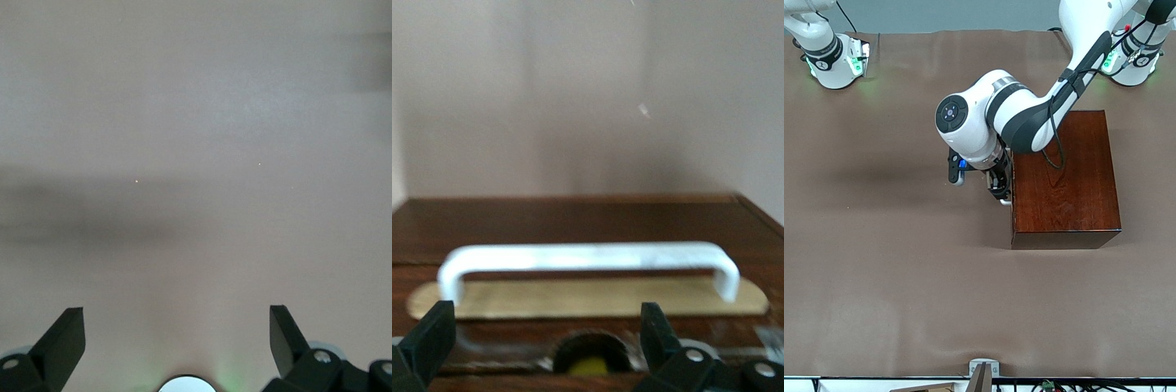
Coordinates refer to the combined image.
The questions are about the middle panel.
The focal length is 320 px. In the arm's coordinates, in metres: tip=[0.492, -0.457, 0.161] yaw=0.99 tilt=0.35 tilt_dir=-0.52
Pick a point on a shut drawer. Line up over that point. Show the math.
Shut drawer: at (548, 238)
Going straight down, the gripper lands at: (548, 297)
Gap right in the image ≈ -0.003 m
Gap up in the image ≈ -0.009 m (as if seen from straight overhead; perspective puts the point's pixel above the landing spot)
Image right, in the arm's axes = (cos(yaw), sin(yaw)) = (cos(0.99), sin(0.99)) = (0.549, 0.836)
Image up, in the arm's axes = (-sin(yaw), cos(yaw)) = (-0.836, 0.549)
Move = gap right · image right + gap up · image up = -0.003 · (0.549, 0.836) + (-0.009) · (-0.836, 0.549) = (0.006, -0.007) m
New position = tip + move = (0.492, -0.457) + (0.006, -0.007) = (0.498, -0.464) m
Length of the move = √(0.006² + (-0.007)²) = 0.009 m
Lined up before the move (within 0.02 m)? 0.009 < 0.02, so yes
